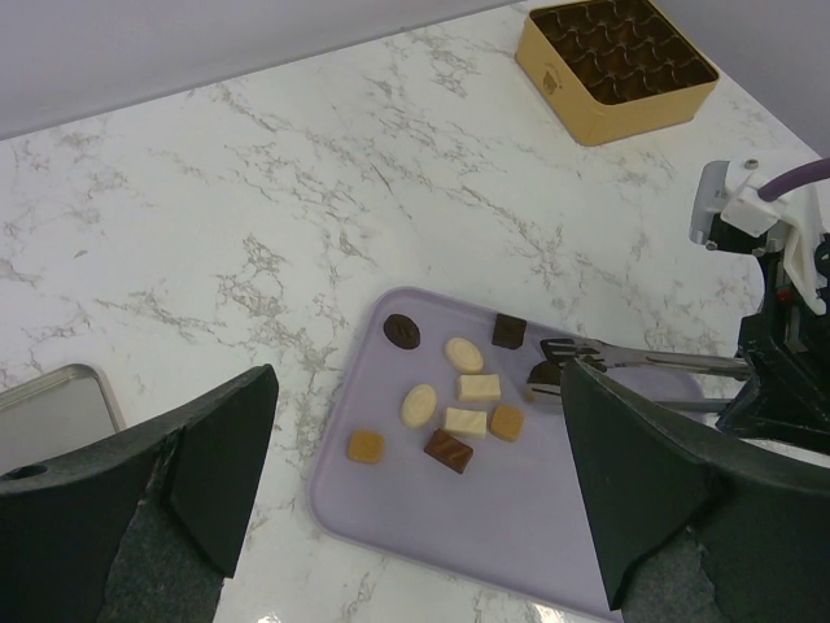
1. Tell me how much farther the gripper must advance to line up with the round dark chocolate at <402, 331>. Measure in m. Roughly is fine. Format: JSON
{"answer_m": 0.19}
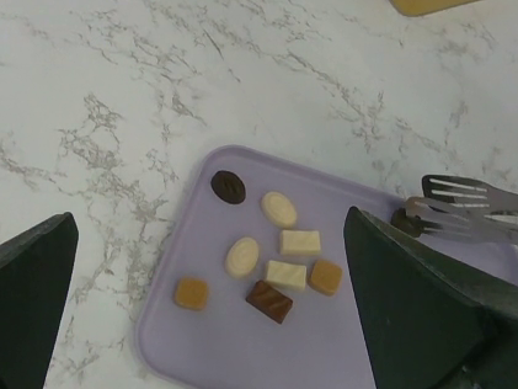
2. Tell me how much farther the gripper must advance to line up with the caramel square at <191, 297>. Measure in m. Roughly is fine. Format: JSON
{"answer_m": 0.09}
